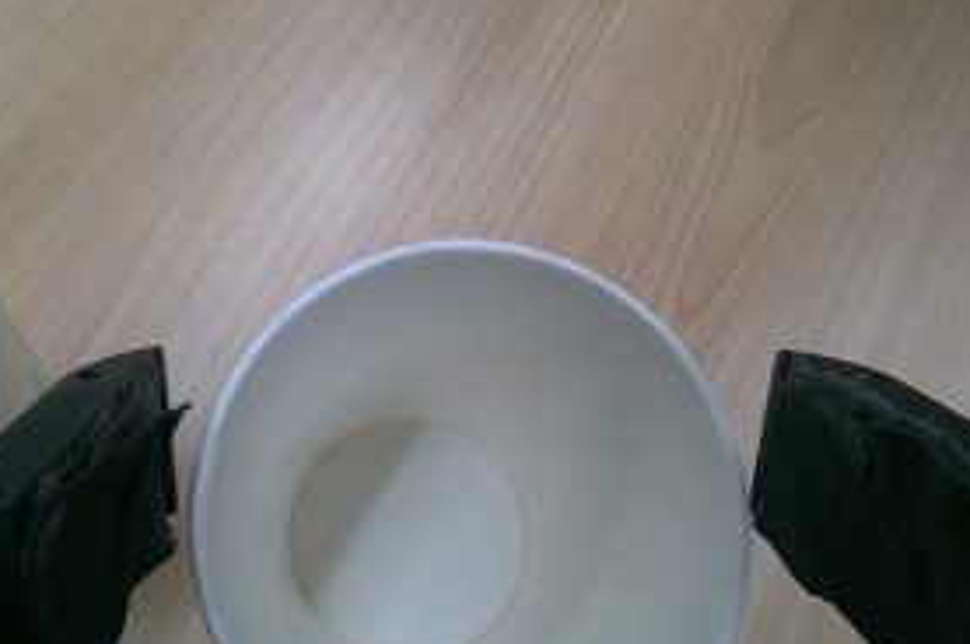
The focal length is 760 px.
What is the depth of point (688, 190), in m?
0.20
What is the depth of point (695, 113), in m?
0.21
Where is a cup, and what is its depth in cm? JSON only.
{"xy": [474, 516], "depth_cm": 16.8}
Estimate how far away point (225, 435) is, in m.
0.09
